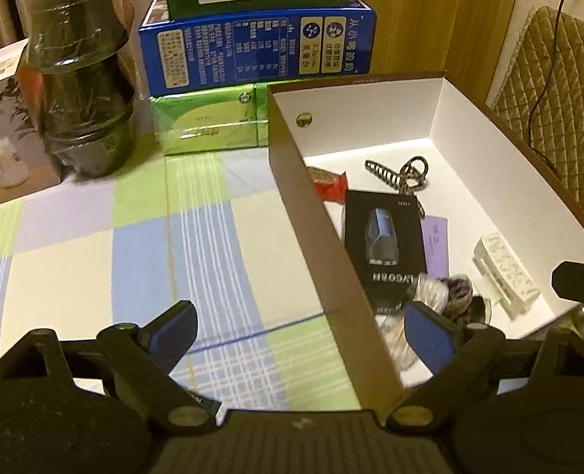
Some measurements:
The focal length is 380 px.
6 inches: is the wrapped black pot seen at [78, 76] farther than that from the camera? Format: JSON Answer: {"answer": true}
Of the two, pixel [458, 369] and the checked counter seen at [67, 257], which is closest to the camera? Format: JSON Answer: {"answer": "pixel [458, 369]"}
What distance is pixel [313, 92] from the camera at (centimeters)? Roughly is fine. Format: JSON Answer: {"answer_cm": 42}
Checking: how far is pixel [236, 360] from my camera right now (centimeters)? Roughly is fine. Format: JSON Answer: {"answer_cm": 33}
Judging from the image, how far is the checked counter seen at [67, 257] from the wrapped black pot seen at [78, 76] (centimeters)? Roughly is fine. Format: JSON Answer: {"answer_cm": 21}
